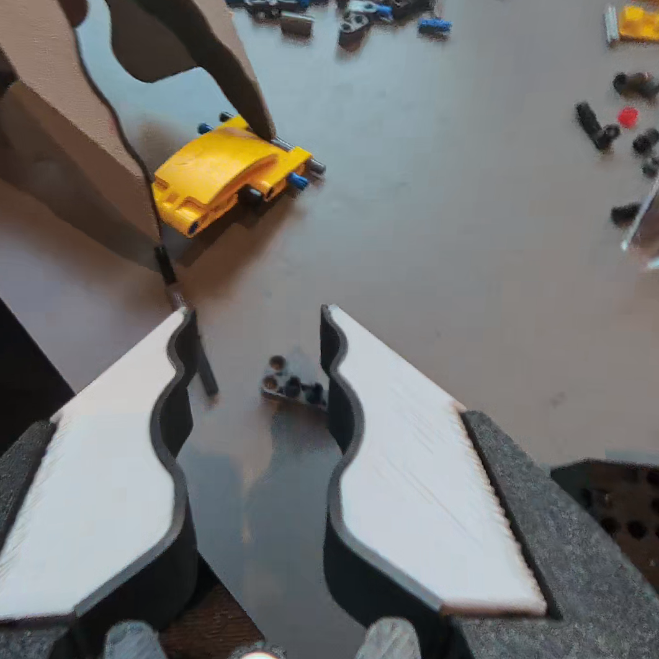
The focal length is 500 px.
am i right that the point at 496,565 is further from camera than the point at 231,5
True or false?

False.

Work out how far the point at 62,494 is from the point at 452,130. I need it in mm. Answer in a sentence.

The straight-line distance between the point at 62,494 and the point at 452,130 is 234 millimetres.

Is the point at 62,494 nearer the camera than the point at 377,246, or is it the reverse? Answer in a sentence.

Comparing the point at 62,494 with the point at 377,246, the nearer to the camera is the point at 62,494.

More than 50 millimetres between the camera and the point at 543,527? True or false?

True.

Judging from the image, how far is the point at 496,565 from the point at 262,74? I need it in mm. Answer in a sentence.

distance from the point at 496,565 to the point at 262,74 is roughly 247 millimetres

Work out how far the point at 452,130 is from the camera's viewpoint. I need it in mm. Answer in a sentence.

The z-distance from the camera to the point at 452,130 is 250 millimetres.

